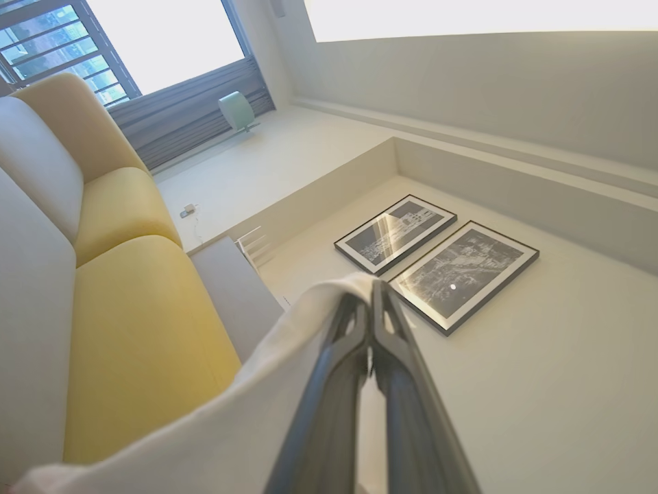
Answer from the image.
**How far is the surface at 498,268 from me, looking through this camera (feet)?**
4.8 ft

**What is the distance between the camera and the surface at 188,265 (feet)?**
4.8 ft

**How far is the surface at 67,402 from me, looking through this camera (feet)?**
2.8 ft

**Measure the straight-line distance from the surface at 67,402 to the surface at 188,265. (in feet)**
2.2 ft

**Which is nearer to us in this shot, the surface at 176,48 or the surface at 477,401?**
The surface at 477,401

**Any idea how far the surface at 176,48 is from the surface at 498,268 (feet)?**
11.4 ft

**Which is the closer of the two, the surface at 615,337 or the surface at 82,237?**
The surface at 615,337

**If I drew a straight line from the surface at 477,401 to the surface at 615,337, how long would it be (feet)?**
1.8 ft

